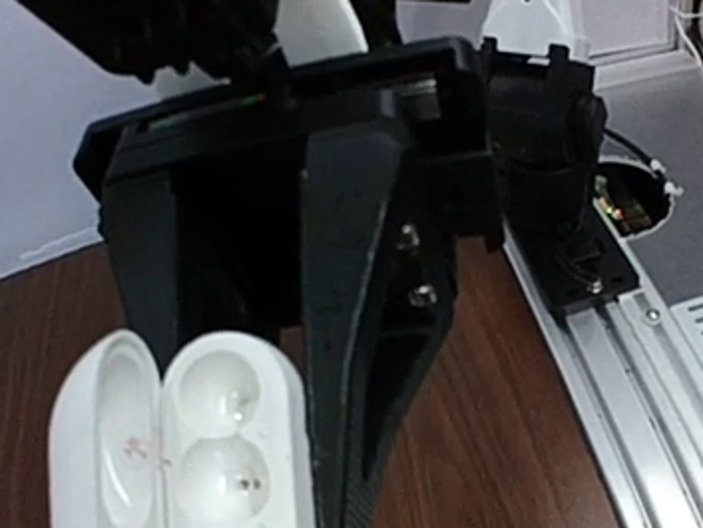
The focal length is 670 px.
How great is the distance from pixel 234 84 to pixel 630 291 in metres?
0.372

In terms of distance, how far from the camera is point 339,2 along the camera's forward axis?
0.139m

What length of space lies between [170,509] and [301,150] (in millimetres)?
75

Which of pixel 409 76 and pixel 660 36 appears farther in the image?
pixel 660 36

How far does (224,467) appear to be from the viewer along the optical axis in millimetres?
105

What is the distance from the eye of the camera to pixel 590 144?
40.3 centimetres

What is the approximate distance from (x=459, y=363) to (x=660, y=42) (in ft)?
1.500

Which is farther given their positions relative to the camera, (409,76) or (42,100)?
(42,100)

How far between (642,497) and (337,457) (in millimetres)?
302

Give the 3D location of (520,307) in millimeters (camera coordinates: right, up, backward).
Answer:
(119, -30, -459)

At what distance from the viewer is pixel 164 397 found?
0.359 ft

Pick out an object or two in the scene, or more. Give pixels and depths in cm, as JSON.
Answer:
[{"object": "case", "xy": [239, 413], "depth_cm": 11.1}]

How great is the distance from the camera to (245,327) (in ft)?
0.525

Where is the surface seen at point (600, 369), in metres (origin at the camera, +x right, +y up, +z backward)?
(0.161, -0.066, -0.407)

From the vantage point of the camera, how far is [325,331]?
0.385 feet

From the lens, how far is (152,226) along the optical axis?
13.5 centimetres

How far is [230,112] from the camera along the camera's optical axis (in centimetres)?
14.5

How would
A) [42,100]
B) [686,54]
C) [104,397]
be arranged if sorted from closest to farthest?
[104,397] → [42,100] → [686,54]
